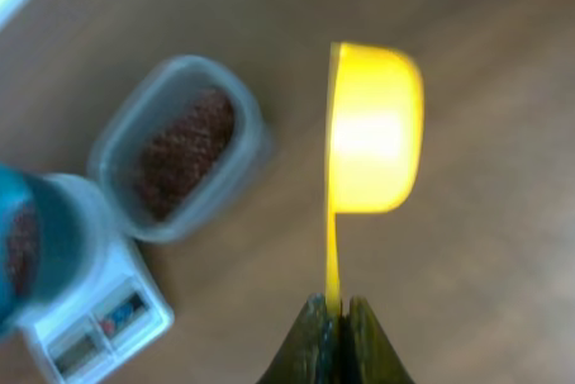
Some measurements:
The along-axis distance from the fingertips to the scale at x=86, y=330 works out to 240 mm.
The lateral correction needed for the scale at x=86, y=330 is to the left.
